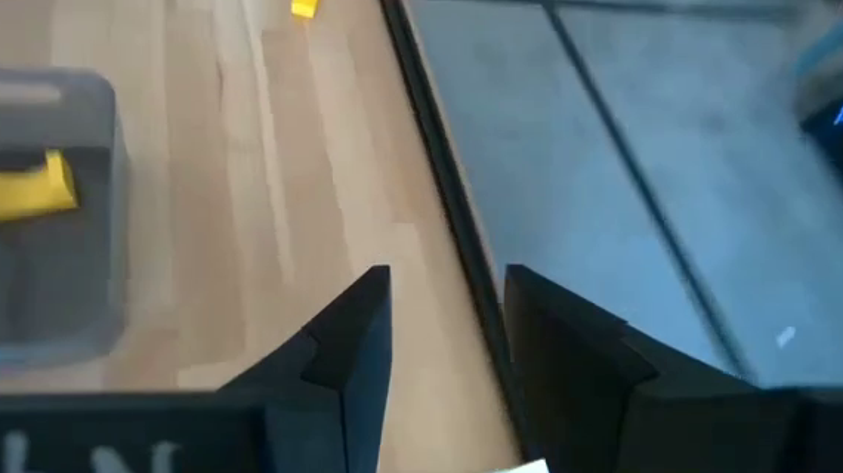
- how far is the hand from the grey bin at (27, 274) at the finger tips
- 374 mm
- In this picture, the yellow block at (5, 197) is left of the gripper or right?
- left
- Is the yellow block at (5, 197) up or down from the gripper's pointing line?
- down
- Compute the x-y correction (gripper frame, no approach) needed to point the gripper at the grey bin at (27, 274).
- left 288 mm, down 108 mm
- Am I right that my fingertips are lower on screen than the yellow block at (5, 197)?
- yes
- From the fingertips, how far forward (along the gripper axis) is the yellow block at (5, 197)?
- 234 mm
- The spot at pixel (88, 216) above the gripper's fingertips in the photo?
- yes
